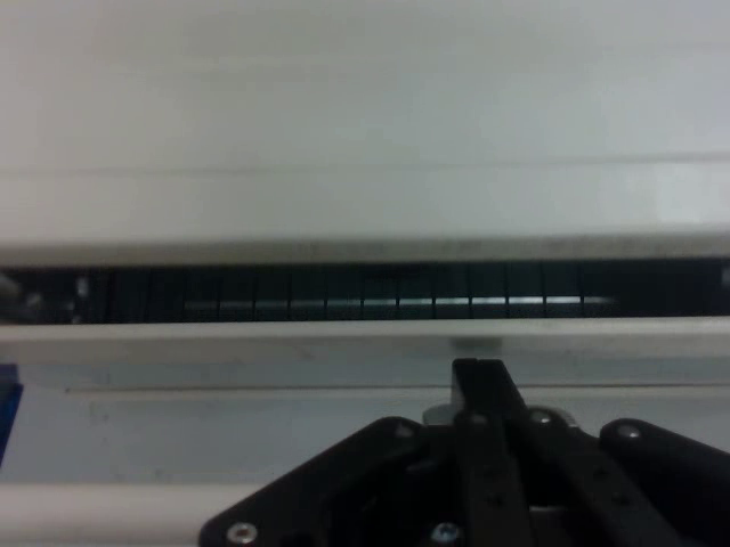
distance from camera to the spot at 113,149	20cm
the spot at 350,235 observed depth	19cm
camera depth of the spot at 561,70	20cm
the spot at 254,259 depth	19cm
